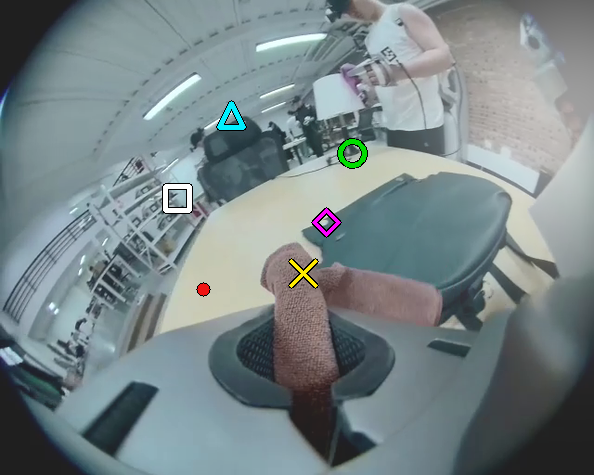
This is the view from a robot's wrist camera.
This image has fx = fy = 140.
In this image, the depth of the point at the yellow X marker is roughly 10 cm.
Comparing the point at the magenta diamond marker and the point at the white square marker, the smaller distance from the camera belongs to the point at the magenta diamond marker.
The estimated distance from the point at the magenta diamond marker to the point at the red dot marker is 32 cm.
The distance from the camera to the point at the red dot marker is 29 cm.
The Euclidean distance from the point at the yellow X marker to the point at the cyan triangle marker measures 616 cm.
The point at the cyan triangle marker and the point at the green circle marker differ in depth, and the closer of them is the point at the green circle marker.
